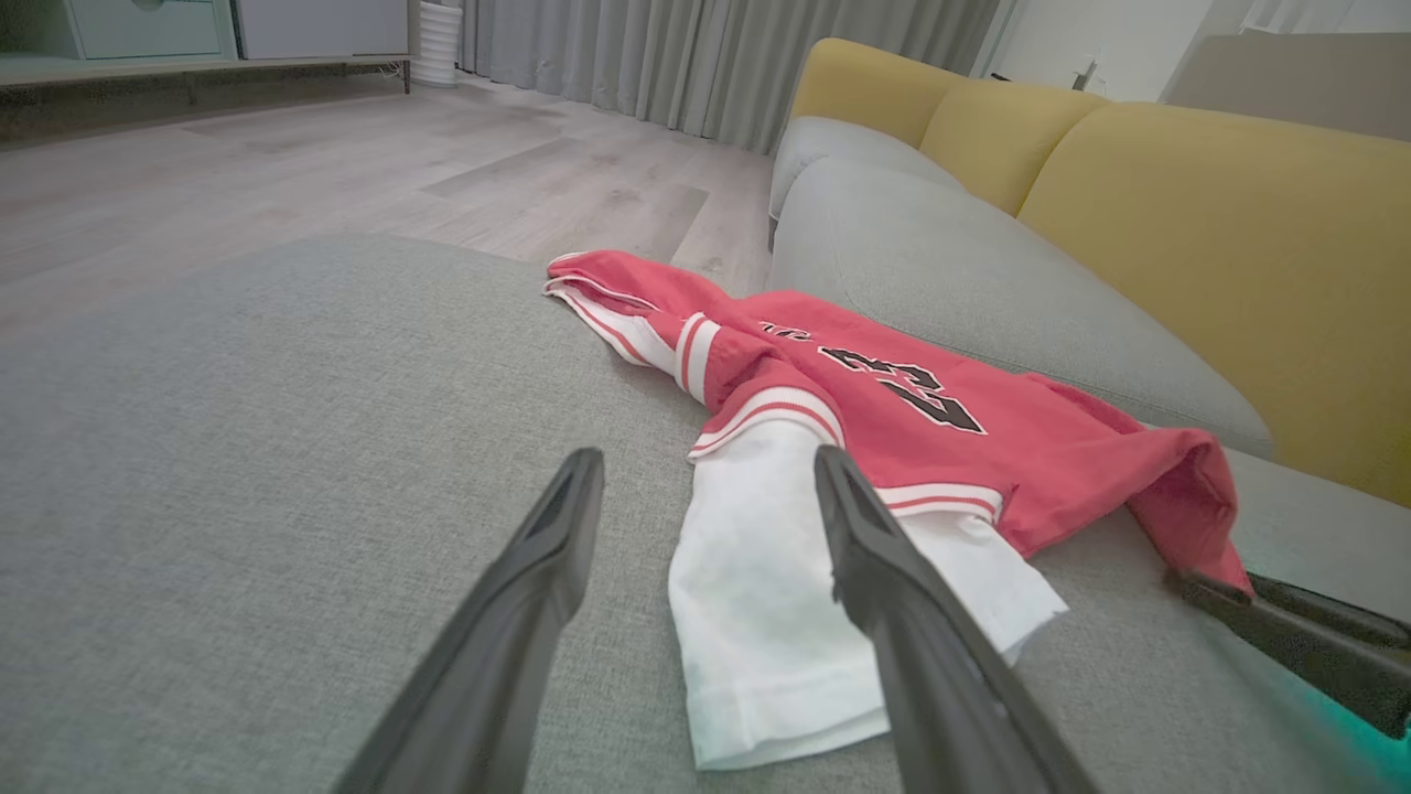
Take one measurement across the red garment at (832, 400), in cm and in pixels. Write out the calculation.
Physical size ≈ 30.5 cm
Edges: (597, 331), (1233, 519)
Apparent size = √((1233 - 597)² + (519 - 331)²) = 663 px
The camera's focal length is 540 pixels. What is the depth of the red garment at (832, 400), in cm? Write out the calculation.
Depth = focal length · physical size / apparent size = 540 · 30.5 / 663 = 24.8 cm
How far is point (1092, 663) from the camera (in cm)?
18.6
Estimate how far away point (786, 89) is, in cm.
316.4
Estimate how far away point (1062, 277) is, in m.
0.776
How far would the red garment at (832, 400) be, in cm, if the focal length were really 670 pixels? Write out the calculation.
Depth = focal length · physical size / apparent size = 670 · 30.5 / 663 = 30.8 cm
